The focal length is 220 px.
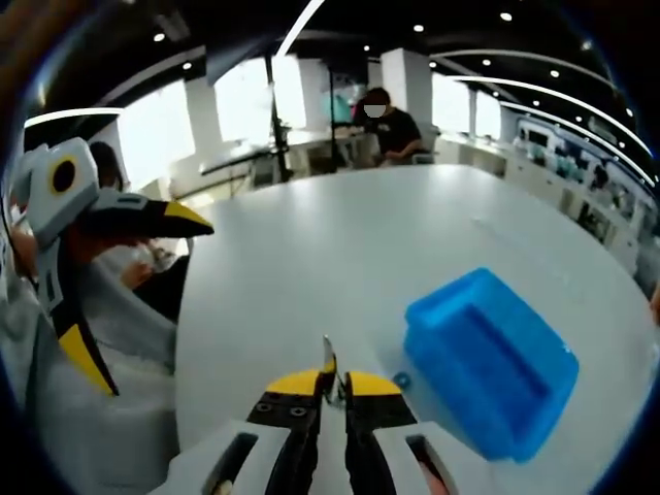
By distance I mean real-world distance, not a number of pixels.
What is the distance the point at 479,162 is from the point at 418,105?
139.2cm

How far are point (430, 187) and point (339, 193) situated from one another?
0.28 m

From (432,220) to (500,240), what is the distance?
15.1 cm

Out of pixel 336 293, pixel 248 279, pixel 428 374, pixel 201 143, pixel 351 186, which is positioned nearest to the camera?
pixel 428 374

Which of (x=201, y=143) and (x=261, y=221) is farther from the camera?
(x=201, y=143)

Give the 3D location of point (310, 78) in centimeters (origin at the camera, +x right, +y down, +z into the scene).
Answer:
(-40.5, -338.3, 295.7)

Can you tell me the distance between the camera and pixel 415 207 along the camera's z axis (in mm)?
454

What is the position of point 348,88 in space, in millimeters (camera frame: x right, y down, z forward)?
(126, -1450, 1389)

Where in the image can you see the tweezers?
[329,373]

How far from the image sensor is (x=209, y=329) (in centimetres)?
22.3

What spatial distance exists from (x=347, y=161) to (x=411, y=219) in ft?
6.41

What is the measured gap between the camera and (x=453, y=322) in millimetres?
208

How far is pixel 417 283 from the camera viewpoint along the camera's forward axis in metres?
0.27

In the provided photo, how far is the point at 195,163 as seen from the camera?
10.519 feet

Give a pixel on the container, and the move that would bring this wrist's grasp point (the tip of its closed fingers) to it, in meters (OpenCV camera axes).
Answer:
[490,356], offset (0.159, 0.035, 0.042)

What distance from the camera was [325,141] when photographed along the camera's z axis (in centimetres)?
182.4

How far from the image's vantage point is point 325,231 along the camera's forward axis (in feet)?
1.27

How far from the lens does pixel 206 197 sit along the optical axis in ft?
10.54

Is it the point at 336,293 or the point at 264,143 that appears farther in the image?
the point at 264,143
